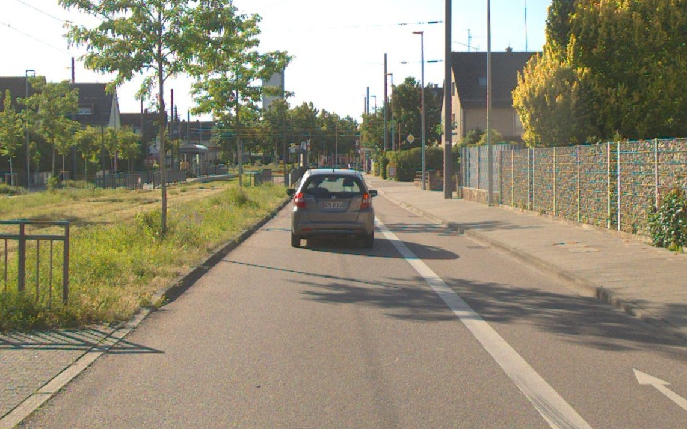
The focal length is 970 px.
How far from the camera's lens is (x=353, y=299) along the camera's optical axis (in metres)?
12.1

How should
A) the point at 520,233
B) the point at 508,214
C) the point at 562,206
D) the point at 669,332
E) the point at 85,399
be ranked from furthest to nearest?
the point at 508,214 > the point at 562,206 > the point at 520,233 > the point at 669,332 > the point at 85,399

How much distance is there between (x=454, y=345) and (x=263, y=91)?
24.5 metres

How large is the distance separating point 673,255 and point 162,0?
9.53 m

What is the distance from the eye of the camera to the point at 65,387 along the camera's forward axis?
719 centimetres

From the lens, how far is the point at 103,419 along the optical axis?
6.38m

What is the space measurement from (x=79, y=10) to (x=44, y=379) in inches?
455

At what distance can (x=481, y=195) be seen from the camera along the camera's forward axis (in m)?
37.6

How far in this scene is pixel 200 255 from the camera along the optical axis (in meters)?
15.6

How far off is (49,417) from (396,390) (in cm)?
239

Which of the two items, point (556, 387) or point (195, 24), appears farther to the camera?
point (195, 24)

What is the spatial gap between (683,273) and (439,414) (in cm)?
812

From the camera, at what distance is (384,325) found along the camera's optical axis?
10.1m

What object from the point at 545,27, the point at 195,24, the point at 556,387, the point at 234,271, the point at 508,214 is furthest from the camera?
the point at 545,27

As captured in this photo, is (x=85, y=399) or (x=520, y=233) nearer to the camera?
(x=85, y=399)

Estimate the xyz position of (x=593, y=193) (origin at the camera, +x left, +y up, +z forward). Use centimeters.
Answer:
(-575, 45, 2218)

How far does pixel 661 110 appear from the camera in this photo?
30586 mm

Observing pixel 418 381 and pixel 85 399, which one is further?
pixel 418 381

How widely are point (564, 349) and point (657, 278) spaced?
4941 millimetres

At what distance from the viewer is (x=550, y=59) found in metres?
31.5

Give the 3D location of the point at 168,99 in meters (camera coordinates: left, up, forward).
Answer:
(3.22, 2.03, 17.92)

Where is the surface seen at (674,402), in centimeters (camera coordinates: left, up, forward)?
(-234, -127, 686)

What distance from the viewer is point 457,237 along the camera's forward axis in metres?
22.9
